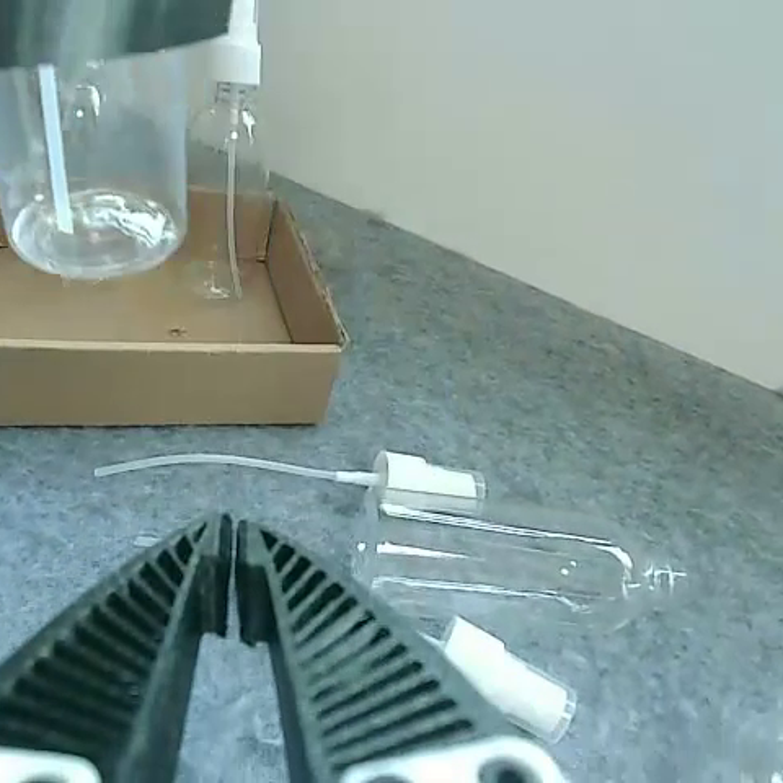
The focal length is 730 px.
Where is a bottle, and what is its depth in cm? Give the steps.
Position in the image: (488, 561)
Edges: (355, 552), (684, 575)
Apparent span = sqrt((684 - 355)^2 + (575 - 552)^2) = 330 px
Actual span ≈ 13.0 cm
Depth = focal length * actual span / apparent span = 730 * 13.0 / 330 = 28.8 cm
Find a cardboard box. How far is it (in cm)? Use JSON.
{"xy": [38, 349], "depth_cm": 26.3}
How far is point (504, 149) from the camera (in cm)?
43.6
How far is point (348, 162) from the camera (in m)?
0.498
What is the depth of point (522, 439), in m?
0.336
